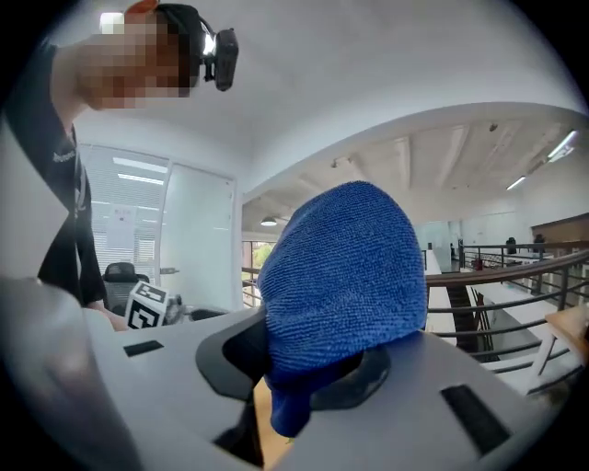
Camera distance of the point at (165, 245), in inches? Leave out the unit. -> 49.0
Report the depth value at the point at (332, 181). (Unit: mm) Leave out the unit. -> 4717
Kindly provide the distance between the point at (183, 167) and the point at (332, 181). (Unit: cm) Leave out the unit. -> 444.3
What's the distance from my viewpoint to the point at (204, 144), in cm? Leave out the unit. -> 160.5
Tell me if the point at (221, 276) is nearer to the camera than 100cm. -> No
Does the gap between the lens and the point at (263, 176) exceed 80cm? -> Yes
